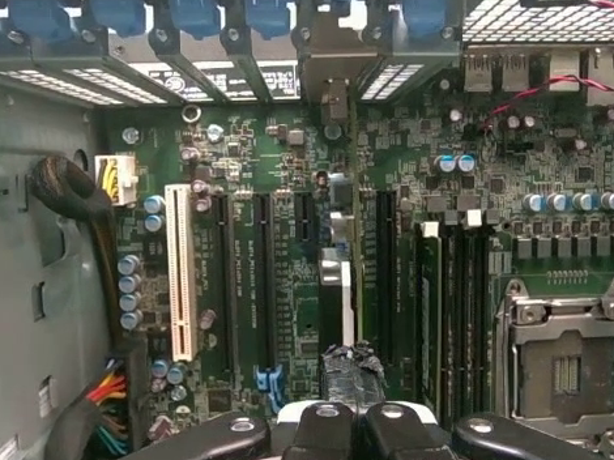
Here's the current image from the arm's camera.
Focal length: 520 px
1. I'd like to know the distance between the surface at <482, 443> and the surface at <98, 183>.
19.0cm
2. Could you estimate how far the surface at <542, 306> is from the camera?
26.2cm
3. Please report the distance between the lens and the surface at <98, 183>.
22.7cm
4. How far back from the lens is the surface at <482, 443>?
9.6cm
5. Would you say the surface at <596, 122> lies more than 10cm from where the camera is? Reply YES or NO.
YES
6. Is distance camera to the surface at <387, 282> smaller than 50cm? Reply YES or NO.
YES
